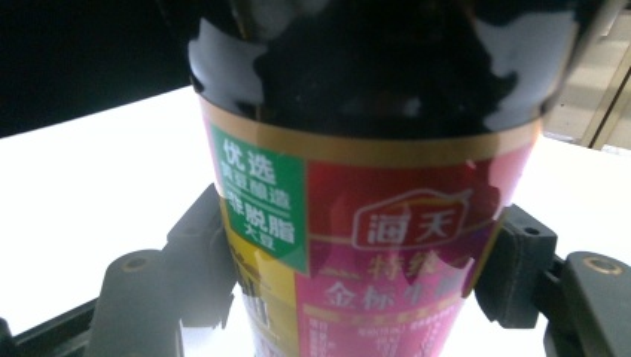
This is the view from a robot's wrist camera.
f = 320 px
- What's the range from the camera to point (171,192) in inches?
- 9.9 inches
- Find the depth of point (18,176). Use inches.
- 10.8 inches
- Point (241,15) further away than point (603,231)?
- No
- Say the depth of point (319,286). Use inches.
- 2.4 inches
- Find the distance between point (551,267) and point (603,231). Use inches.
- 7.1 inches
